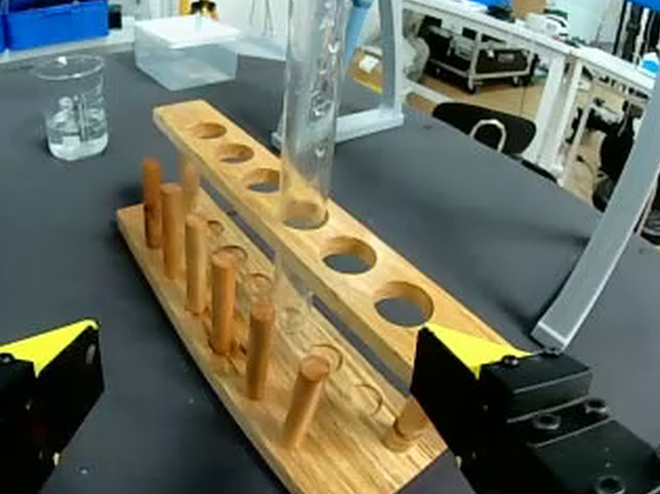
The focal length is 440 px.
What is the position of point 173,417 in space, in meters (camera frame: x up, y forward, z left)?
(-0.084, 0.192, 0.071)

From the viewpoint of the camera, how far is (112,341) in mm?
217

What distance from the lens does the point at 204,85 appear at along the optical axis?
51.4 centimetres

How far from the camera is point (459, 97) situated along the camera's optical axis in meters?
2.961

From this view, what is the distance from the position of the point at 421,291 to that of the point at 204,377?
120 mm

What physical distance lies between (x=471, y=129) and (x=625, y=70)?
91.4cm

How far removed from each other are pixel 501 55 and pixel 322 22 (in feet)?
11.588

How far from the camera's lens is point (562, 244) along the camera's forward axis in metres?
0.349

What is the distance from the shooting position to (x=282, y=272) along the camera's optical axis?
0.639 ft

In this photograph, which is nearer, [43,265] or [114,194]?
[43,265]

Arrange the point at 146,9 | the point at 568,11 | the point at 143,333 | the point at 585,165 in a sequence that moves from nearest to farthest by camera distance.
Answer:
the point at 143,333
the point at 146,9
the point at 585,165
the point at 568,11

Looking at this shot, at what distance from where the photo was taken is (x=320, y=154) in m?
0.164

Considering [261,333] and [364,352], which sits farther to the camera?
[364,352]

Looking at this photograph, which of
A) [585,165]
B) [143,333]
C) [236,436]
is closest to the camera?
[236,436]

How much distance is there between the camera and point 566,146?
266.6cm

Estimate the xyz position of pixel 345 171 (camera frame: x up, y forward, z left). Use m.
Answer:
(0.067, 0.394, -0.015)

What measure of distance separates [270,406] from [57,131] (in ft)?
0.981

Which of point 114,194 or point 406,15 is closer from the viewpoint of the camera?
point 114,194

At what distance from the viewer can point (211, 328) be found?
20.0 centimetres

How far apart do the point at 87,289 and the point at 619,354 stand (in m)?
0.351

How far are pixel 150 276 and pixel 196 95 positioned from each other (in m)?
0.315

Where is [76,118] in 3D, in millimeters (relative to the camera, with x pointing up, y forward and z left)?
(104, 319, 213)

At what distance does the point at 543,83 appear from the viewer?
3.741m
